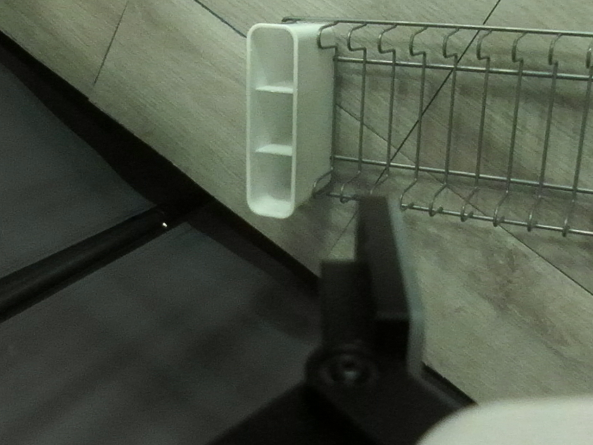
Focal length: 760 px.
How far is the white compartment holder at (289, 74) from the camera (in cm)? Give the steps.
Physical size ~ 16.0 cm
Edges: (290, 215), (291, 23)
Apparent size = sqrt((291 - 290)**2 + (215 - 23)**2) = 192 px
Distance from the camera = focal length * physical size / apparent size = 760 * 16.0 / 192 = 63.3 cm
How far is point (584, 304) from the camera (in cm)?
65.4
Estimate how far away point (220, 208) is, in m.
0.806
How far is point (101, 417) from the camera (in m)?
0.587
